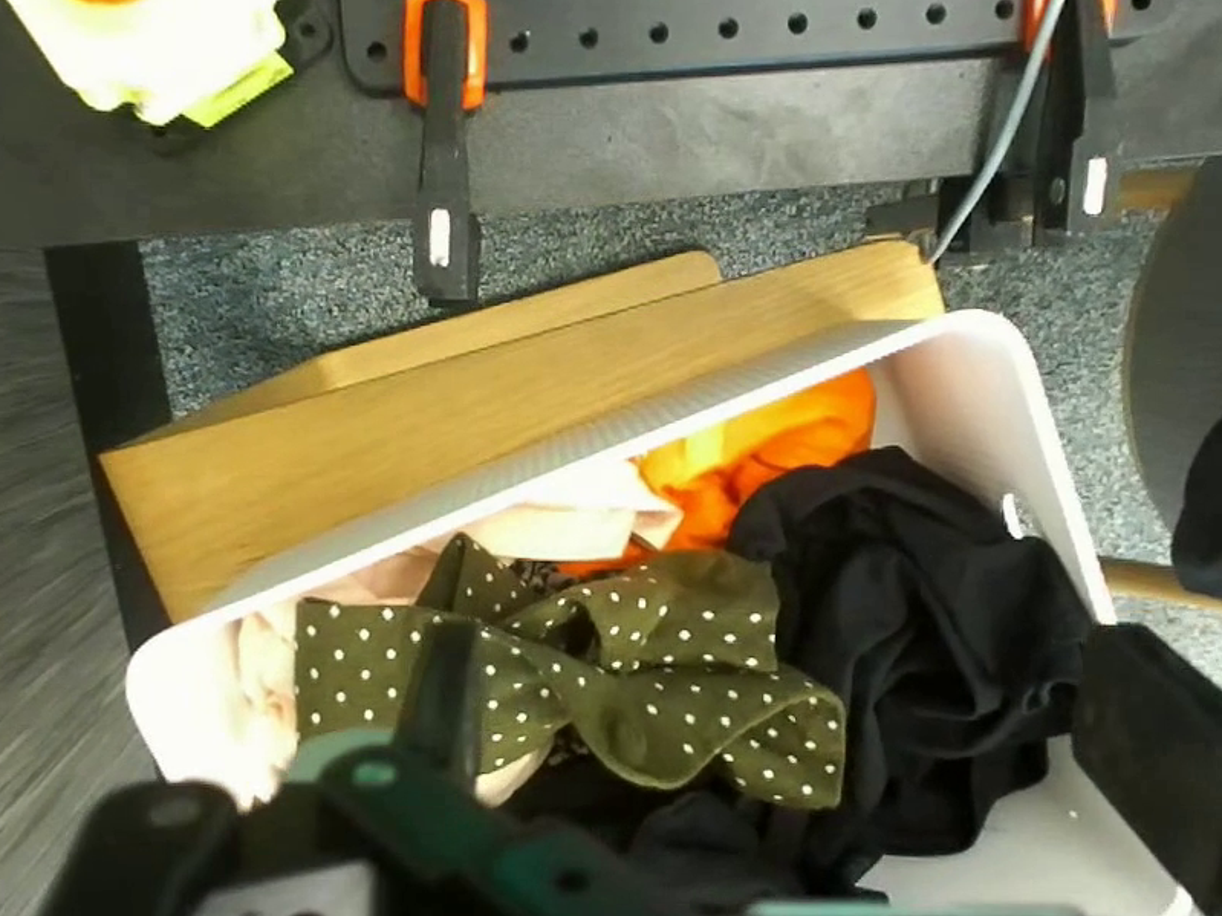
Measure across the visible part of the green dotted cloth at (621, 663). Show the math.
Actual size ≈ 22.7 cm
Opposite edges: (298, 626), (822, 687)
Apparent size = √((822 - 298)² + (687 - 626)²) = 528 px
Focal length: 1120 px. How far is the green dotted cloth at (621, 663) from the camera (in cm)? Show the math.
Distance from the camera = focal length × actual size / apparent size = 1120 × 22.7 / 528 = 48.2 cm
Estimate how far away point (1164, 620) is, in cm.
136.0
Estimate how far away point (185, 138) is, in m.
0.401
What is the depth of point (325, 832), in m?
0.111
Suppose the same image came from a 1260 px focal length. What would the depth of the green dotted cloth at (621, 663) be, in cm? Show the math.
Distance from the camera = focal length × actual size / apparent size = 1260 × 22.7 / 528 = 54.2 cm
